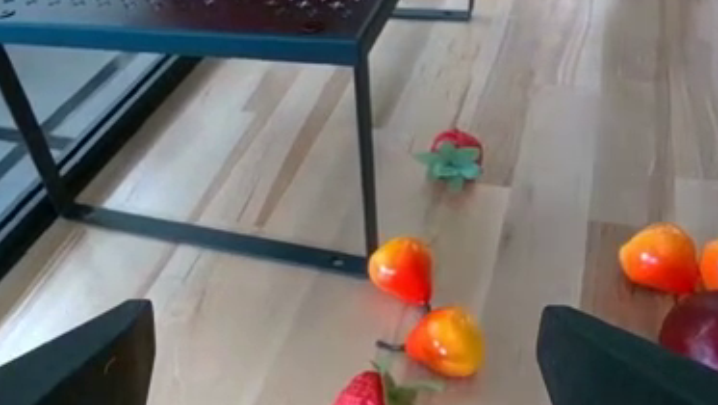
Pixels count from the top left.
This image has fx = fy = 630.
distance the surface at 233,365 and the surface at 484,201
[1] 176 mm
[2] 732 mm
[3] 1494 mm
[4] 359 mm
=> [1] 176 mm
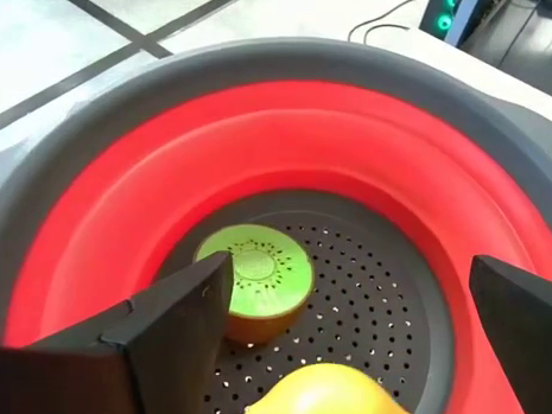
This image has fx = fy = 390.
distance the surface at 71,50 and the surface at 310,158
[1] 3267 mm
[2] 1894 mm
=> [2] 1894 mm
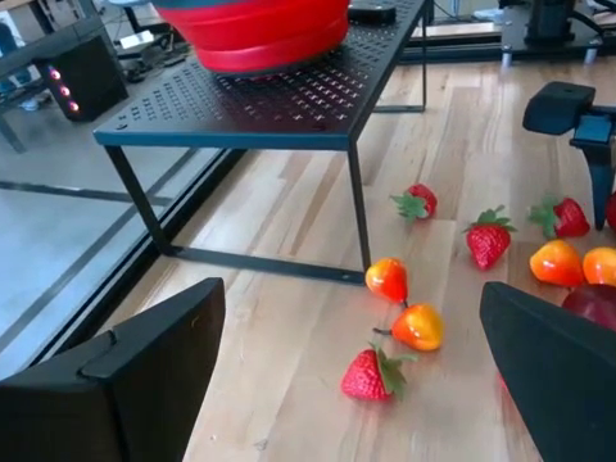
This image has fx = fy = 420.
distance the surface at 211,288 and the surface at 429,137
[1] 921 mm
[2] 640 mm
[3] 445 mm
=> [3] 445 mm
